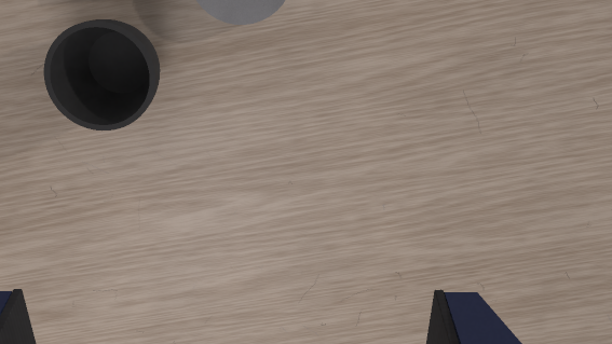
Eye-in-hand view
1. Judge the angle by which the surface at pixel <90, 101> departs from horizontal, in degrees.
79 deg
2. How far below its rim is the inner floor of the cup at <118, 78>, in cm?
5.1 centimetres
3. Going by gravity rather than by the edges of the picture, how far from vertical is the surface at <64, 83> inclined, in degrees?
6 deg
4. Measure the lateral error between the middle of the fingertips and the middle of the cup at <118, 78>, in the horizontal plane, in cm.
9.7 centimetres
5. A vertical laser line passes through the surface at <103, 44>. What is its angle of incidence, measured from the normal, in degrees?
1 deg
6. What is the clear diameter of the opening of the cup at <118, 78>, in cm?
5.9 centimetres
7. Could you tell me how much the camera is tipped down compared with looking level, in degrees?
71 deg
